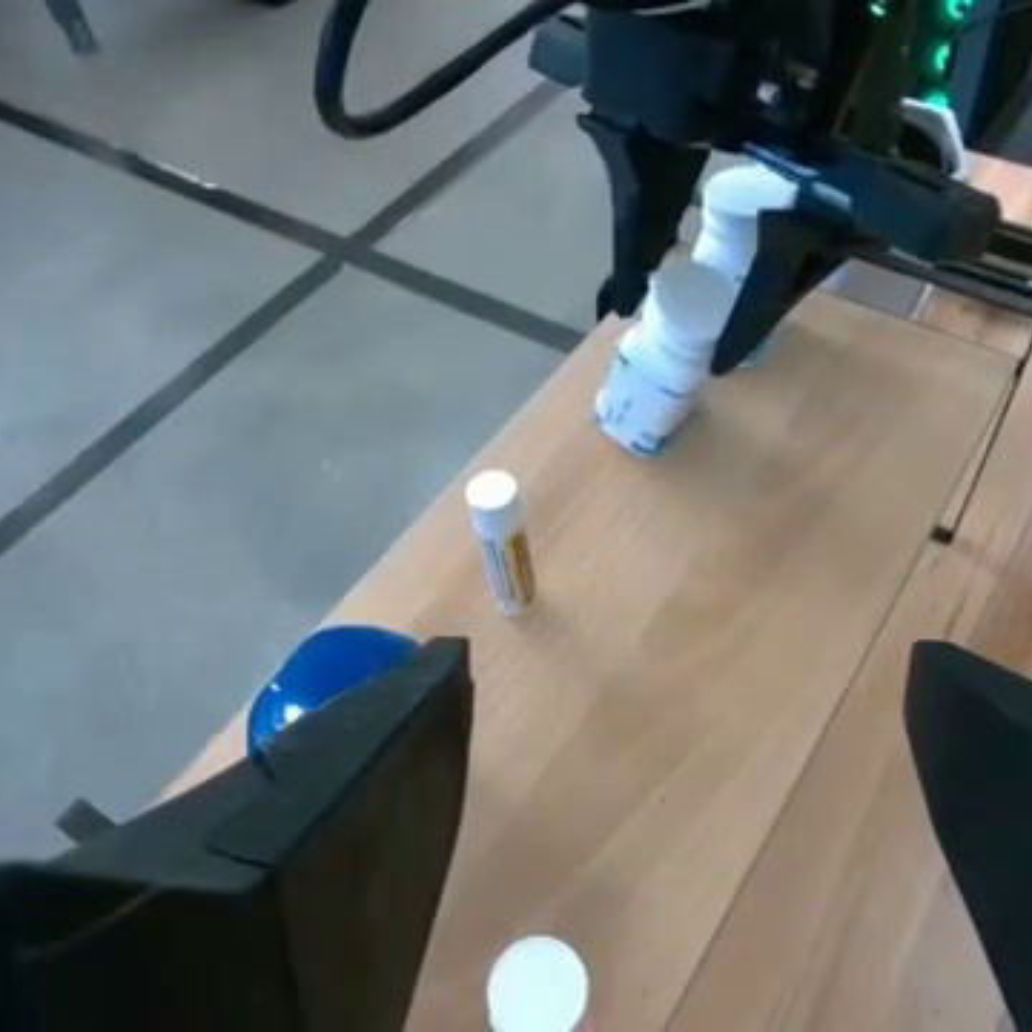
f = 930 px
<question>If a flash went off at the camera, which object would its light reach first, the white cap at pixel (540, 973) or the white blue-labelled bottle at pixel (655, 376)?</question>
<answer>the white cap</answer>
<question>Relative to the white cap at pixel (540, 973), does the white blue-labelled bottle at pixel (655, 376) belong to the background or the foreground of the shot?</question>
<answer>the background</answer>
